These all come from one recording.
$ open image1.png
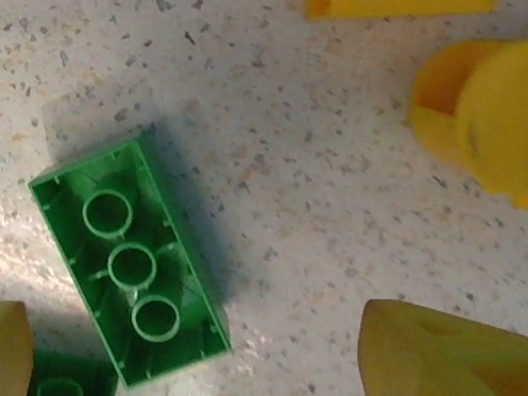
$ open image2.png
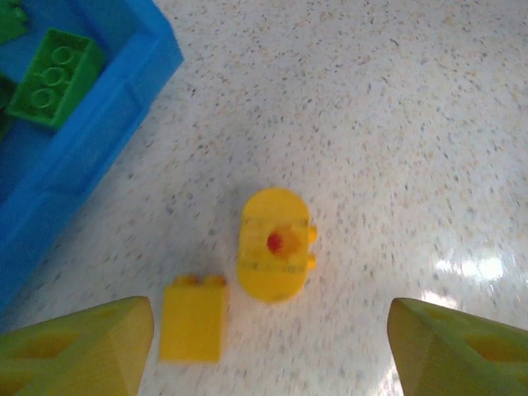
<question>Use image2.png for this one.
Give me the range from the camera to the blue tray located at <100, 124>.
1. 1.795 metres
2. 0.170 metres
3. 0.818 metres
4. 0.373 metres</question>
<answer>2</answer>
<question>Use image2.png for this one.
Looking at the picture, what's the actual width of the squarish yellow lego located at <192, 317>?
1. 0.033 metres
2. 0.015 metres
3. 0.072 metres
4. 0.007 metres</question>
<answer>1</answer>
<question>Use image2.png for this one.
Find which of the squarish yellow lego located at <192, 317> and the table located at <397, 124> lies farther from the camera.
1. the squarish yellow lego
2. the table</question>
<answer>2</answer>
